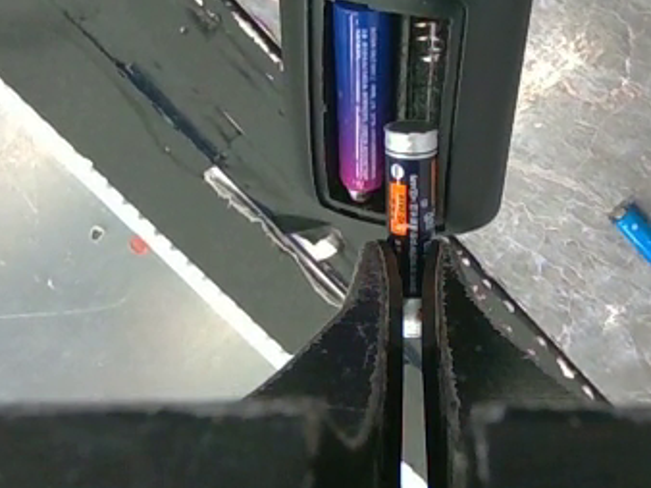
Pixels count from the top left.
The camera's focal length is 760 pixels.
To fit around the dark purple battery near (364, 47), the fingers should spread 0.4 inches.
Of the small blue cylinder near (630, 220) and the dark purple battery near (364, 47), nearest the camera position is the dark purple battery.
